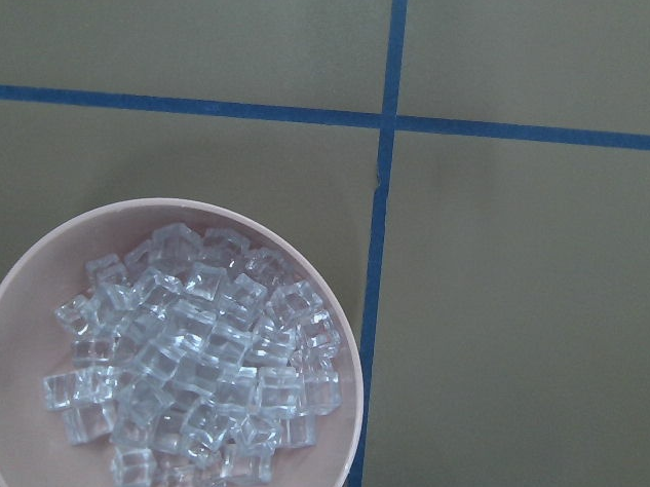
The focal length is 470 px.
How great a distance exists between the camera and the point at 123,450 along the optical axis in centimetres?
29.3

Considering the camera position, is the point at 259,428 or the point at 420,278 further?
the point at 420,278

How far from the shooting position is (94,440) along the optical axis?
298 mm

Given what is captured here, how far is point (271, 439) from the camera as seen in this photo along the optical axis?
0.284 meters

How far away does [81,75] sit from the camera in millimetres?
328

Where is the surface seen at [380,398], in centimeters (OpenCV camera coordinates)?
(3.9, 11.0, 33.8)

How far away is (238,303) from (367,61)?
18.2 cm

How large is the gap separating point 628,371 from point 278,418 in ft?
0.810

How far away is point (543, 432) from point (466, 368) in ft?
0.237

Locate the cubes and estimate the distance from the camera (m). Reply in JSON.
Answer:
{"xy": [192, 346], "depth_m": 0.281}

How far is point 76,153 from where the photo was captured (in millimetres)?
332

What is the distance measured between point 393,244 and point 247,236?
10.5 cm

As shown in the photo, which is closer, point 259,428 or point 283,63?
point 259,428

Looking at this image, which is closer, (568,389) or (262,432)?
(262,432)

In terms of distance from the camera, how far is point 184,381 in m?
0.281

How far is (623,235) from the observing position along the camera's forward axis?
1.067 feet

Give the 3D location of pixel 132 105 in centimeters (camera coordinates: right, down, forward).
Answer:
(-13.3, -9.5, 32.8)

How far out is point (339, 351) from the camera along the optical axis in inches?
10.77
